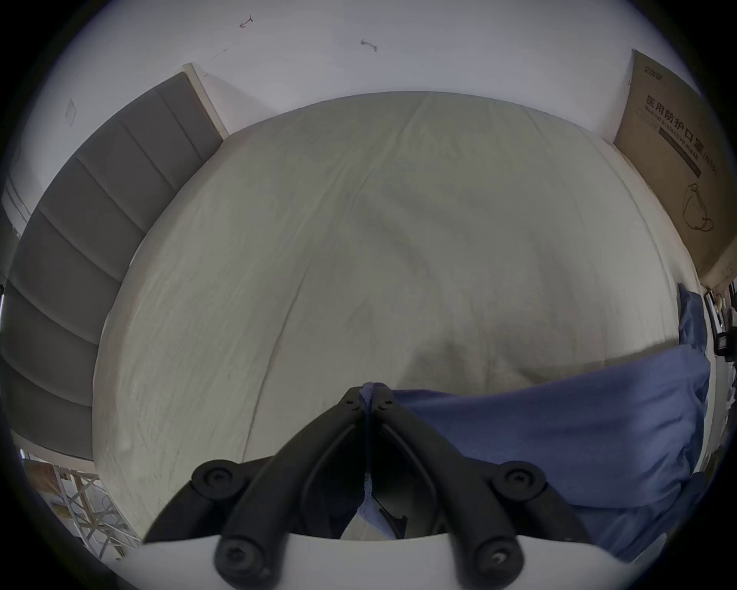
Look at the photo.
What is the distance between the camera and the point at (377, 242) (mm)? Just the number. 190
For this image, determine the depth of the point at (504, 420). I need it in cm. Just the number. 10.7
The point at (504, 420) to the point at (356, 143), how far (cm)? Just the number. 38.6
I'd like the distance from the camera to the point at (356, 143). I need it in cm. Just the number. 29.2
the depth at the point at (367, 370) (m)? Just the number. 0.144
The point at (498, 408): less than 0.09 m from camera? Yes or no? no
